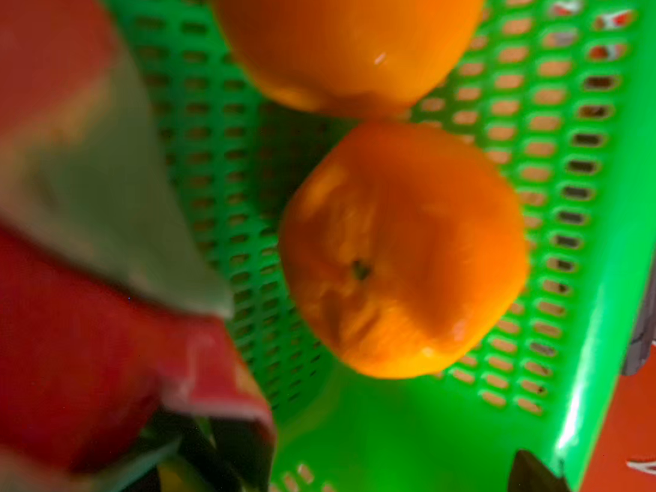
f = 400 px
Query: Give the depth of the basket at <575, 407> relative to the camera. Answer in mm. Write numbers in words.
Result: one hundred thirty-eight millimetres
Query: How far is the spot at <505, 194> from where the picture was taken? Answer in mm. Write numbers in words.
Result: one hundred thirteen millimetres
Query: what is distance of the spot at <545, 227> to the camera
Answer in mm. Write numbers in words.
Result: one hundred thirty millimetres
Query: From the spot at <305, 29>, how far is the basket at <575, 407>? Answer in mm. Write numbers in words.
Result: one hundred forty-one millimetres
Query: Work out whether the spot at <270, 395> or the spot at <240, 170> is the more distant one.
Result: the spot at <270, 395>
